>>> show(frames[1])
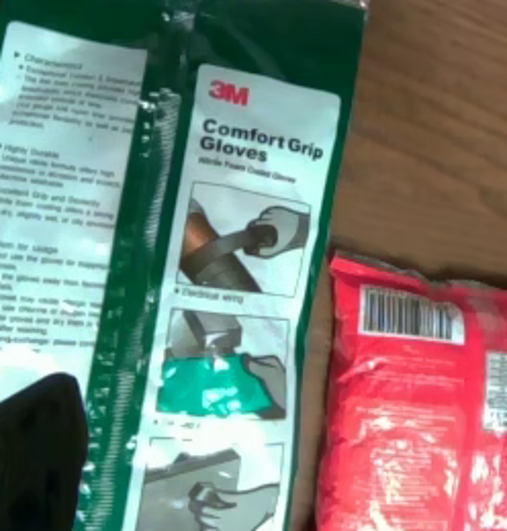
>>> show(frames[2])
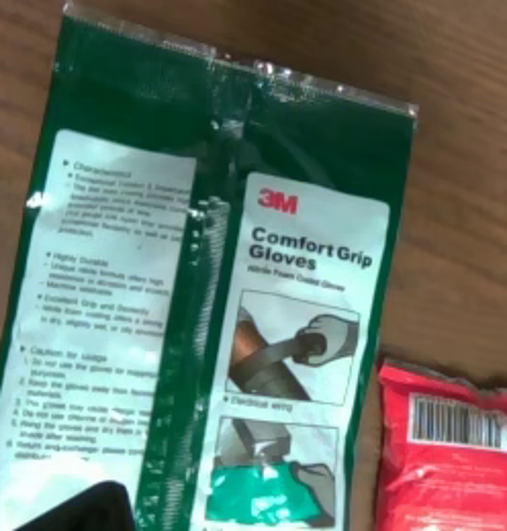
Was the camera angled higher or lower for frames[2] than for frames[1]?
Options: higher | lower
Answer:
higher
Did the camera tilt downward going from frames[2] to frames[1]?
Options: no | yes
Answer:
yes
